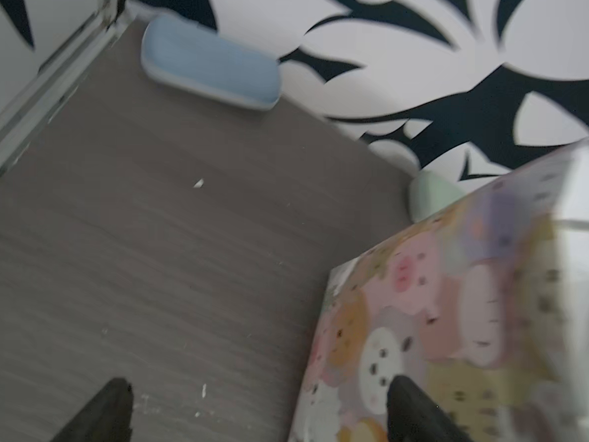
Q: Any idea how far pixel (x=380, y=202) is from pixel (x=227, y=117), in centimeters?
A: 24.5 cm.
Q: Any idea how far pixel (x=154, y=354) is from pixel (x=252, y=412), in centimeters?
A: 10.5 cm.
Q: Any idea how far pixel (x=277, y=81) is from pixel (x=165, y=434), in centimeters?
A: 38.6 cm.
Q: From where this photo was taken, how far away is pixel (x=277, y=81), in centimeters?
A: 43.6 cm.
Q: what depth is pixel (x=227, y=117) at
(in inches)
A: 16.6 in.
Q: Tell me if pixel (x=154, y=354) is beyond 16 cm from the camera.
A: Yes.
